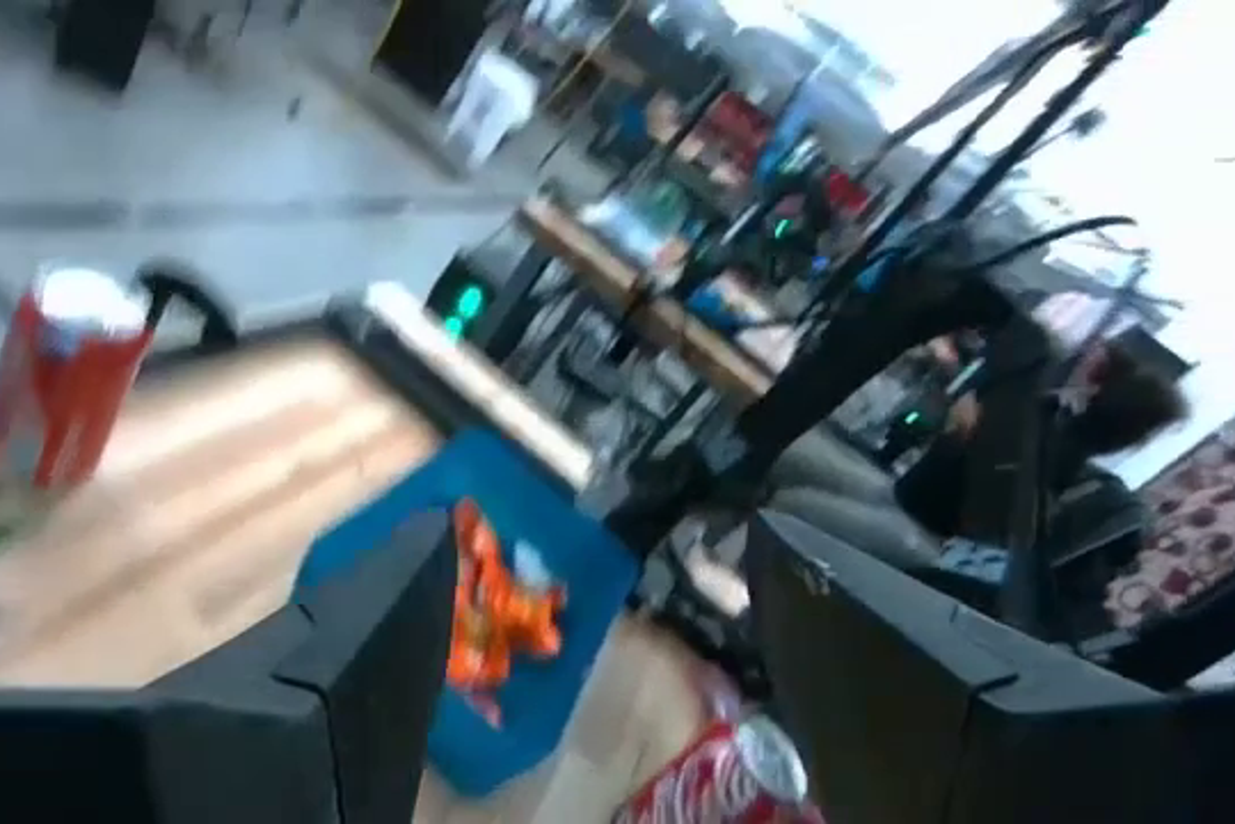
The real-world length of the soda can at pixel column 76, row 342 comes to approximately 12 centimetres.
